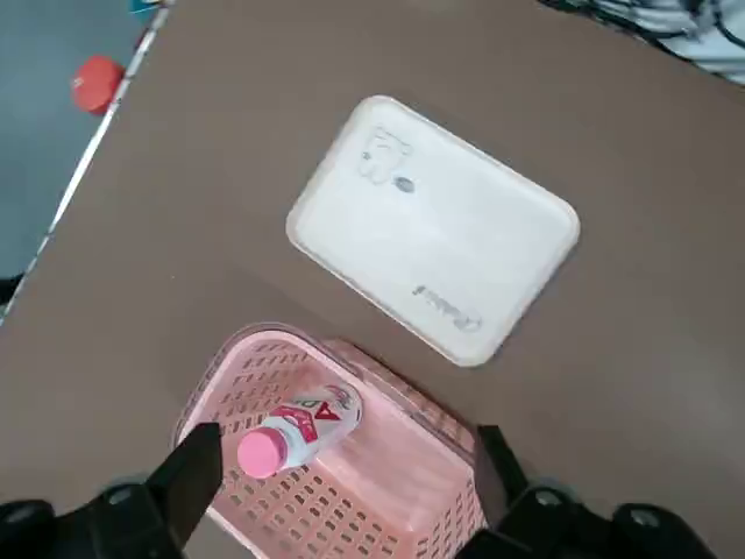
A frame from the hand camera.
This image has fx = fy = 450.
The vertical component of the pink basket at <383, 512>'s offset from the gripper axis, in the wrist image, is 27.1 cm down.
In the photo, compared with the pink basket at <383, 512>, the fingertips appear higher.
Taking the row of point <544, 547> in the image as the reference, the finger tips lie above it.
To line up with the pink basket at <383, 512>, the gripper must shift right.
